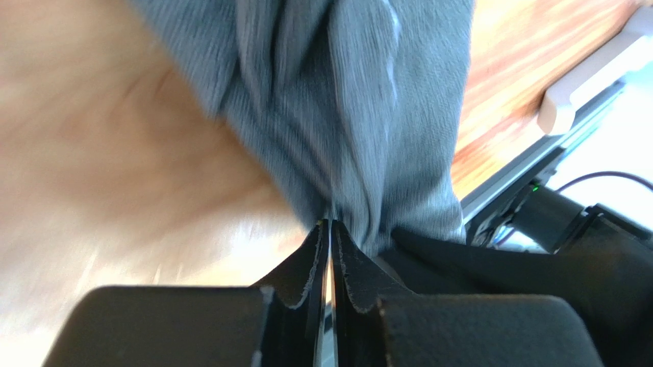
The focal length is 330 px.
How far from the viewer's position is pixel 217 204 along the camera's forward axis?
116mm

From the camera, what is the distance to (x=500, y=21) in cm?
17.3

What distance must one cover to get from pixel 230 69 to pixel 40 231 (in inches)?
2.50

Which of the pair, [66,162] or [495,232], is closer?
[66,162]

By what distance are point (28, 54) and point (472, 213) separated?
33.3cm

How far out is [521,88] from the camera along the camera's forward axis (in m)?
0.243

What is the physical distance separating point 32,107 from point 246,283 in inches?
4.16

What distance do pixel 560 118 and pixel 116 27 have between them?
30.7 cm

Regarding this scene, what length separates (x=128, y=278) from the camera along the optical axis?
10.8 cm

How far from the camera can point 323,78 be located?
0.334 ft

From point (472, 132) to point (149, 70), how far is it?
204 millimetres

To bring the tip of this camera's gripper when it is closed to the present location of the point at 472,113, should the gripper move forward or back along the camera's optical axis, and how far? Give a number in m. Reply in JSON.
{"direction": "forward", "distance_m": 0.061}

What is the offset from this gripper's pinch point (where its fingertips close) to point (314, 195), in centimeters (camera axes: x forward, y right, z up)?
(-2.1, -0.6, 1.5)

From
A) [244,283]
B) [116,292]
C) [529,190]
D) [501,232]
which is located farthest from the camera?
[501,232]

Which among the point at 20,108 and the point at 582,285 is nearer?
the point at 20,108

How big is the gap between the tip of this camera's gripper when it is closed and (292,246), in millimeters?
23

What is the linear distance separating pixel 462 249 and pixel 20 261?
0.464ft

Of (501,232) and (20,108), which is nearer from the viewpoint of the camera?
(20,108)

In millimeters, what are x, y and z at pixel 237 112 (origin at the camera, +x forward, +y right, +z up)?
(96, -27, 22)

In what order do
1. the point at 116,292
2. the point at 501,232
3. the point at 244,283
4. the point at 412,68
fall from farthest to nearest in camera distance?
the point at 501,232 → the point at 244,283 → the point at 412,68 → the point at 116,292

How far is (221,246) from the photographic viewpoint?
12.8 centimetres

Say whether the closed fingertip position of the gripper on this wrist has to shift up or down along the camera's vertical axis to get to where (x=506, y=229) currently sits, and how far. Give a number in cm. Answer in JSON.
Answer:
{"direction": "down", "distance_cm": 3.4}

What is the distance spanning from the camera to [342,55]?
96mm

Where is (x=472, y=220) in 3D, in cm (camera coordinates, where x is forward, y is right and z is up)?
(33.7, 14.4, -3.5)

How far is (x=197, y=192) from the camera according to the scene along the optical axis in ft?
0.353

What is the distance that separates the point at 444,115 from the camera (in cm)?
14.1

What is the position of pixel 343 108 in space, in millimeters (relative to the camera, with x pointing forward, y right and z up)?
(105, 4, 25)
